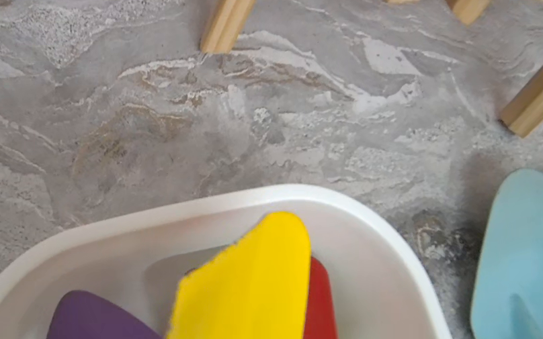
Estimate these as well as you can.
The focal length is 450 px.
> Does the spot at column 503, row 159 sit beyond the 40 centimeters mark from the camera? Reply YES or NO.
NO.
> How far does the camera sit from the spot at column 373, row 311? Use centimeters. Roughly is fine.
19 centimeters.
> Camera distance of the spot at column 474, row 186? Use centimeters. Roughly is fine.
28 centimeters.
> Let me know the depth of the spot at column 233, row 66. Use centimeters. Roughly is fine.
25 centimeters.
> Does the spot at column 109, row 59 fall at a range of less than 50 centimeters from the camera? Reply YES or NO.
YES.
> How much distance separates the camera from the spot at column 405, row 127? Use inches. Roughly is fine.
11 inches.
